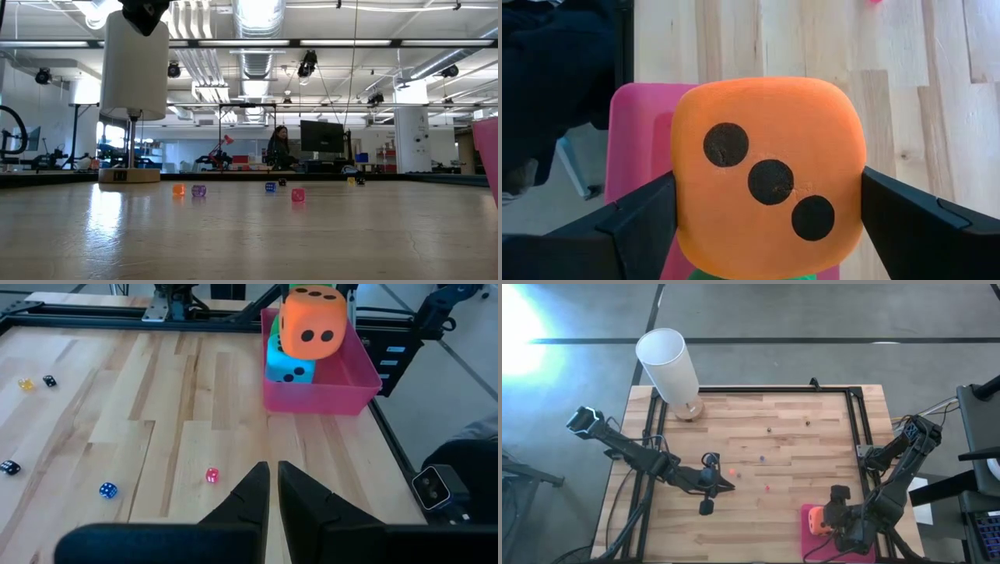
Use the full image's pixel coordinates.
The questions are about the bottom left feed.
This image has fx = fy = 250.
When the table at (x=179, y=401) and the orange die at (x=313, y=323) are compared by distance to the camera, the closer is the orange die.
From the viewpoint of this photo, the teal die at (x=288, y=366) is 40.4 centimeters away.
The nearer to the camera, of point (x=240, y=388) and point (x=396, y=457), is point (x=396, y=457).
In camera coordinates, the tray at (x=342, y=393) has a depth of 38.9 centimeters.
